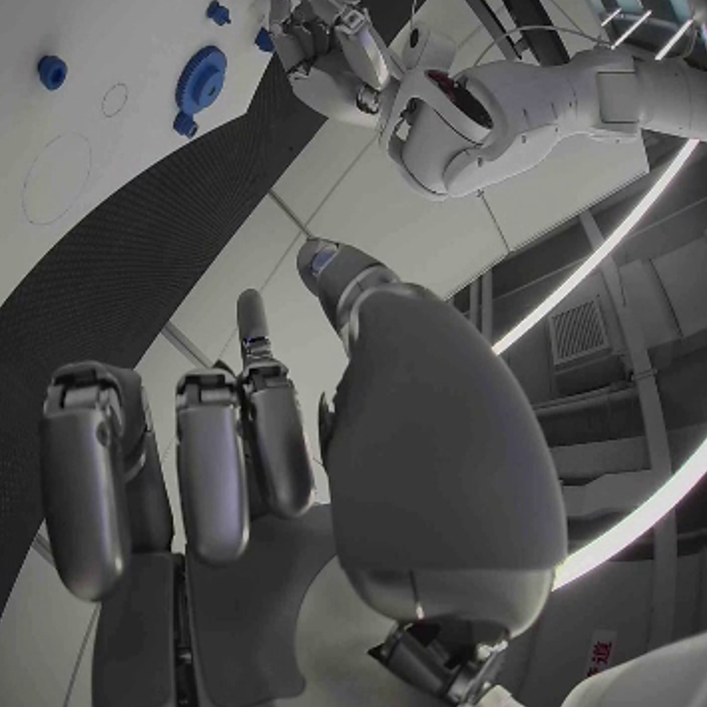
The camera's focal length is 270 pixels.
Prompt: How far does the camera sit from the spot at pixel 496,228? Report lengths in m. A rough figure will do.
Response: The distance between the lens and the spot at pixel 496,228 is 1.36 m.

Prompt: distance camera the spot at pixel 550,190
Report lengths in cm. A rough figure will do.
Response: The z-distance from the camera to the spot at pixel 550,190 is 119 cm.

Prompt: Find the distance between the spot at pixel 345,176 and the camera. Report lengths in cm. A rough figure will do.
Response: The distance from the camera to the spot at pixel 345,176 is 125 cm.

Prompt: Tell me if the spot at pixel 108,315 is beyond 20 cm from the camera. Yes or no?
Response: yes

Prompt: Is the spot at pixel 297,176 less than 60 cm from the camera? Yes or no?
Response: no

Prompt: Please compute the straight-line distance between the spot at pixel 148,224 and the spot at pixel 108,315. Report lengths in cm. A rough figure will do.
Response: The direct distance between the spot at pixel 148,224 and the spot at pixel 108,315 works out to 14 cm.

